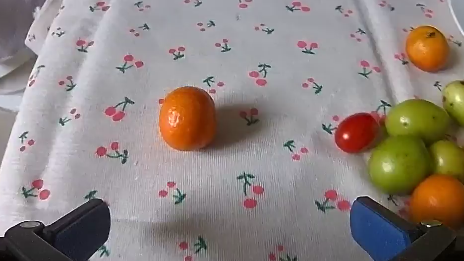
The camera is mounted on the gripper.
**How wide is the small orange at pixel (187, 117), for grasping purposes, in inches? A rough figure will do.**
1 in.

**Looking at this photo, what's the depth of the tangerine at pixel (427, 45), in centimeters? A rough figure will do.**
22 cm.

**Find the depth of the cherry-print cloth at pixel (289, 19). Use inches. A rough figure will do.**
10 in.

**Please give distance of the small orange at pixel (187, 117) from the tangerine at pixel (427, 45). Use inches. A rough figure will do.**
6 in.

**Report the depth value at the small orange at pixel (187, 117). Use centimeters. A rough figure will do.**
18 cm.

